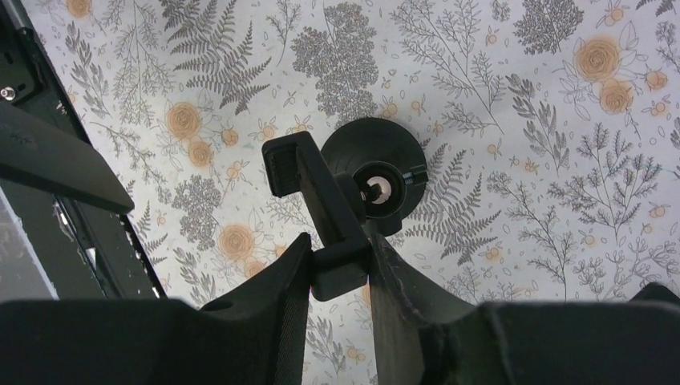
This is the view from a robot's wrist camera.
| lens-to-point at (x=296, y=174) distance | 6.9 in |
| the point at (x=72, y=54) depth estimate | 15.3 in |
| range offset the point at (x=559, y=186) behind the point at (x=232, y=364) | 11.7 in |
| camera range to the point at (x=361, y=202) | 6.0 in |
